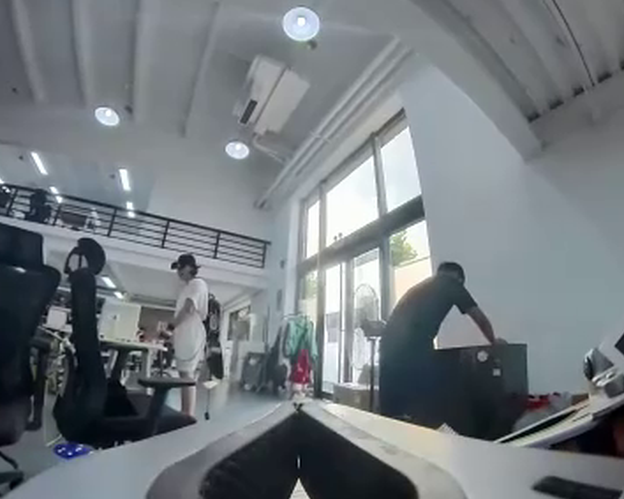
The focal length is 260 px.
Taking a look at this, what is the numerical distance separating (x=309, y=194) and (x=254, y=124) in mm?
2113

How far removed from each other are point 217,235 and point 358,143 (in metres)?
4.038

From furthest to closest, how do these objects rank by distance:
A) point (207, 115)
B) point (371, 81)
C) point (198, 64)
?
point (207, 115), point (198, 64), point (371, 81)

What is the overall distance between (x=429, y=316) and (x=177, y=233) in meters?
6.072

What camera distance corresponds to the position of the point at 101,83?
191.90 inches

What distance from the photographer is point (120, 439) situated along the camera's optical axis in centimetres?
75.6

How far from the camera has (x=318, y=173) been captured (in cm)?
593.8

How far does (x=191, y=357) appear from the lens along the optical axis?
2.126 meters

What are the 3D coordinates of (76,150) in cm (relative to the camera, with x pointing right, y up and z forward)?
(-585.0, 264.0, 518.4)

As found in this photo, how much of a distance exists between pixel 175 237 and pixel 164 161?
84.54 inches

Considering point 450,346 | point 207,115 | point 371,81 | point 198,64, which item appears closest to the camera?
point 450,346

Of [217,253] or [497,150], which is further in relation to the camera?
[217,253]

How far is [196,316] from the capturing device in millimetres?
2248

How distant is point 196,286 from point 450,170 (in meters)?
2.993

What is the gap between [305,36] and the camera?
3.495 m

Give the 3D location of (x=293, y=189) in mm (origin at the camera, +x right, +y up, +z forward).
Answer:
(-457, 1518, 6681)

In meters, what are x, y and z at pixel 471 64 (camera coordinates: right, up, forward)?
(0.999, 1.164, 1.384)

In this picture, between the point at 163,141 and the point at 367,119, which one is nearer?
the point at 367,119

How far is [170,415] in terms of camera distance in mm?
970

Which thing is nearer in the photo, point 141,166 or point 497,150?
point 497,150

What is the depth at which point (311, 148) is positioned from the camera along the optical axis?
18.252 feet

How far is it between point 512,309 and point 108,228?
7322 mm

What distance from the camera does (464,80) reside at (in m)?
1.495
